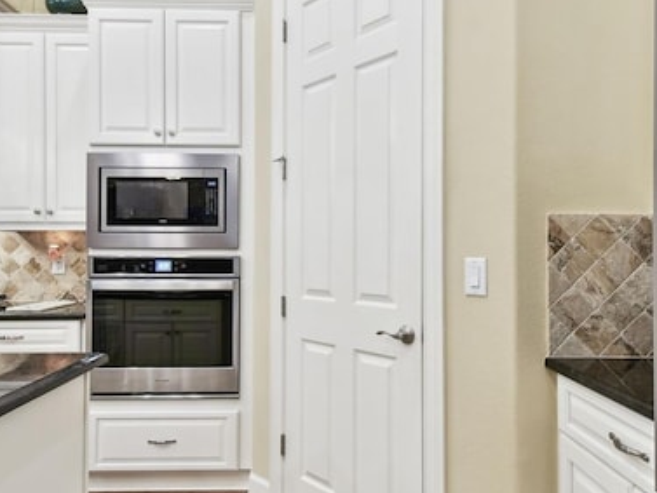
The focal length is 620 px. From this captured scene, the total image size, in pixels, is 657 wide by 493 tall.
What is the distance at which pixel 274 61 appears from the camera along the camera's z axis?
273cm

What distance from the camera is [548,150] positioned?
182 cm

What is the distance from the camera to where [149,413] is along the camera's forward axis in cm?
306

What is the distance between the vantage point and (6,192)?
325 centimetres

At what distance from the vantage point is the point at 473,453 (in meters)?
1.95

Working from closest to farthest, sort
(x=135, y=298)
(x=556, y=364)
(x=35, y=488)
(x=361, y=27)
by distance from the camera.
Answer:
(x=35, y=488)
(x=556, y=364)
(x=361, y=27)
(x=135, y=298)

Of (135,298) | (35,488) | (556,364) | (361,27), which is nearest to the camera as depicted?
(35,488)

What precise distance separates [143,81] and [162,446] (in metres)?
1.81

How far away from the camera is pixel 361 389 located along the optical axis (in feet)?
7.63

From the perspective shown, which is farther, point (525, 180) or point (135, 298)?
point (135, 298)

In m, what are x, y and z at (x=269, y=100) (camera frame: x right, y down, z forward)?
(-0.27, -0.66, 2.80)

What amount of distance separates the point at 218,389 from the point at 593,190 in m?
2.01

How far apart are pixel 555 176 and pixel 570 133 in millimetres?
138

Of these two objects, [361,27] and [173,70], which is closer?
[361,27]

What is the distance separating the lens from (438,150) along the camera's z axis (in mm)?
2021

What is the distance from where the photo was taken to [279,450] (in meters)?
2.74

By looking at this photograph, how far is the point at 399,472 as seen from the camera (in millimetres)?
2171

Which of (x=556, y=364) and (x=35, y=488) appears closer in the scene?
(x=35, y=488)

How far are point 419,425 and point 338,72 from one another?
134cm

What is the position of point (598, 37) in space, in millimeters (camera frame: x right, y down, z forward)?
(798, -619, 1832)

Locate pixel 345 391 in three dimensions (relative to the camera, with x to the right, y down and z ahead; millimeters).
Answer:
(66, 550, 2395)

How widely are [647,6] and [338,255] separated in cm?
131

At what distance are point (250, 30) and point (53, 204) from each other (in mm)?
1372
